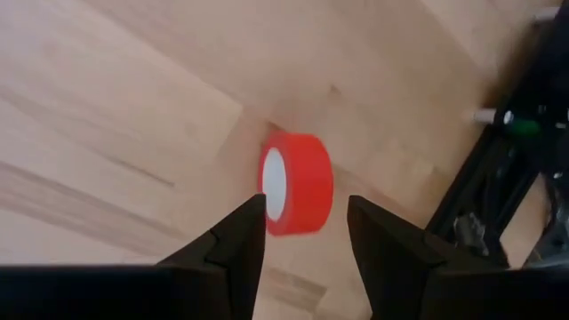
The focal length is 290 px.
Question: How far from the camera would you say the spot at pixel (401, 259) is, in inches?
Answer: The spot at pixel (401, 259) sits about 2.7 in away.

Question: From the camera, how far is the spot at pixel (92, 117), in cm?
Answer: It's 16.2 cm away.

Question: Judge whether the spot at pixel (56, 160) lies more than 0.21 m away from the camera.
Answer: No.

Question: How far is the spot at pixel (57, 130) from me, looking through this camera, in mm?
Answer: Its depth is about 158 mm.

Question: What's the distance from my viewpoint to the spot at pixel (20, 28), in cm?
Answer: About 14.3 cm.

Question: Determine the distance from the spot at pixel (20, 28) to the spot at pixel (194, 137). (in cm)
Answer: They're about 9.9 cm apart.

